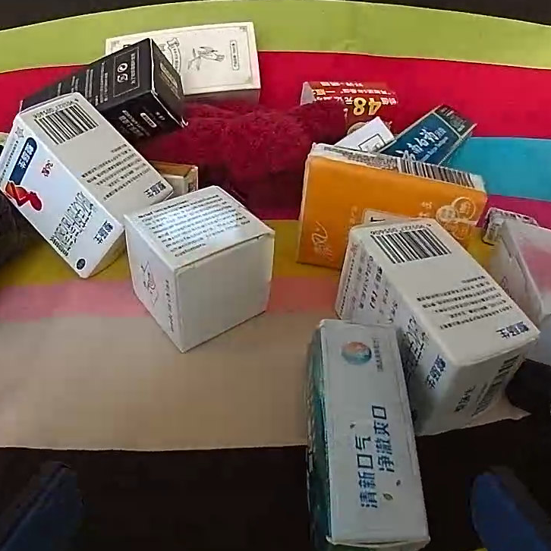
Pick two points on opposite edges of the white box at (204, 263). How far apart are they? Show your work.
Actual size: about 4.9 cm
Edges: (174, 199), (234, 325)
Size in the image = sqrt((234 - 174)^2 + (325 - 199)^2) = 140 px
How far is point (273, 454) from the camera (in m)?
0.135
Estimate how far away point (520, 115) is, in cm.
30.6
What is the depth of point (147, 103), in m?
0.186
